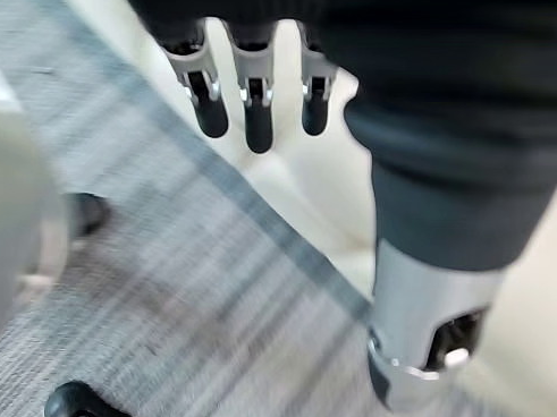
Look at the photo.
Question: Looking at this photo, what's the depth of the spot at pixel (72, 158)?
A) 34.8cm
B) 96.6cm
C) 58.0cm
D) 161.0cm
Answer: C)

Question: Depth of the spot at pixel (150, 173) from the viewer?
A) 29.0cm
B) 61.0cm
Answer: B)

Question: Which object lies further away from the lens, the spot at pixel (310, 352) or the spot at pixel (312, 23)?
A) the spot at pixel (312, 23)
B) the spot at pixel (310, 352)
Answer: B)

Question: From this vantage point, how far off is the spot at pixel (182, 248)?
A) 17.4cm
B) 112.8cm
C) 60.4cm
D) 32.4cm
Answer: C)

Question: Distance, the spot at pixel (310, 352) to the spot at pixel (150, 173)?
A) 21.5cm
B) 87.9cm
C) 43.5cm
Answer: C)

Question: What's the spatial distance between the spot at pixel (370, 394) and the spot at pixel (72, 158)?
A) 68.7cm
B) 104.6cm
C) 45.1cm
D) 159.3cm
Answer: A)

